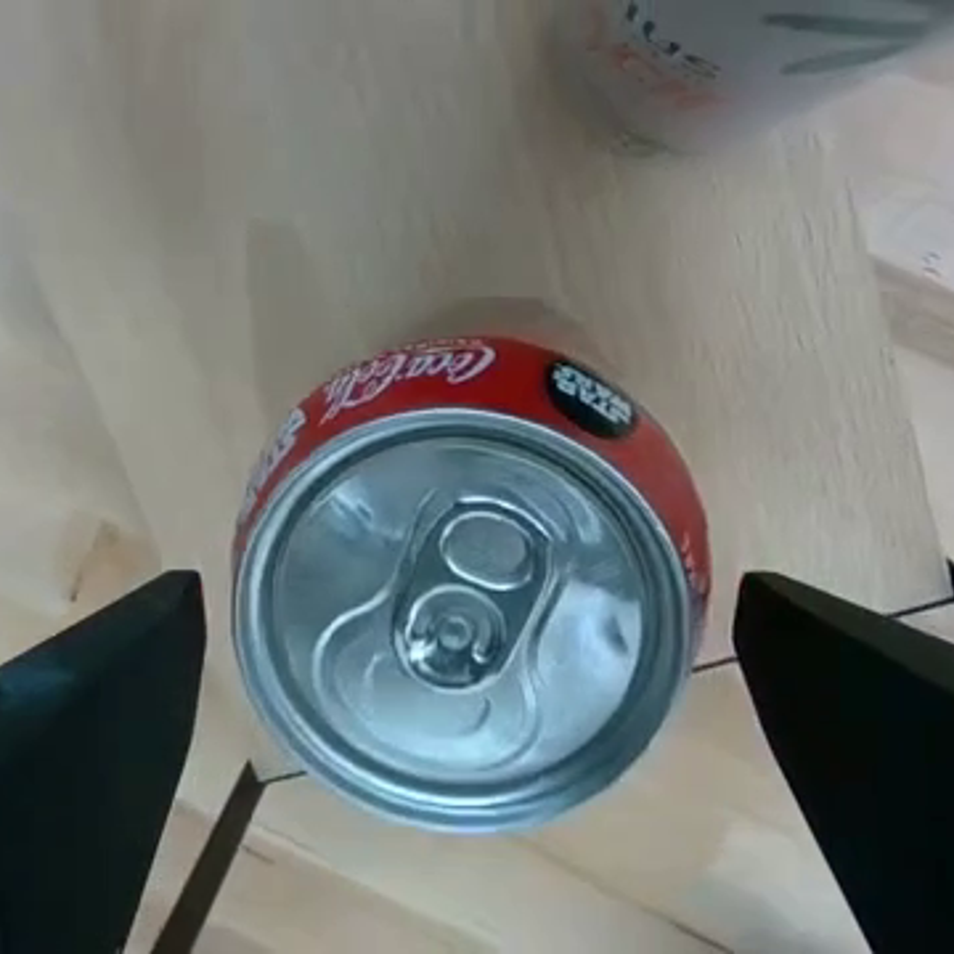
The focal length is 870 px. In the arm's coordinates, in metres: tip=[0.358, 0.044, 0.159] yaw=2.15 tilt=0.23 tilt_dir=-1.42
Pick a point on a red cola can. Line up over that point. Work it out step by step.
Red cola can: at (470, 597)
Spot straight below the gripper: (494, 618)
Offset right in the image ≈ -0.002 m
Offset up in the image ≈ 0.006 m
Image right, in the arm's axes = (cos(yaw), sin(yaw)) = (cos(2.15), sin(2.15)) = (-0.547, 0.837)
Image up, in the arm's axes = (-sin(yaw), cos(yaw)) = (-0.837, -0.547)
Move = offset right × image right + offset up × image up = -0.002 × (-0.547, 0.837) + 0.006 × (-0.837, -0.547) = (-0.004, -0.005) m
New position = tip + move = (0.358, 0.044) + (-0.004, -0.005) = (0.354, 0.039) m
Distance to move = √((-0.004)² + (-0.005)²) = 0.006 m
Already lined up (within 0.02 m)? 0.006 < 0.02, so yes
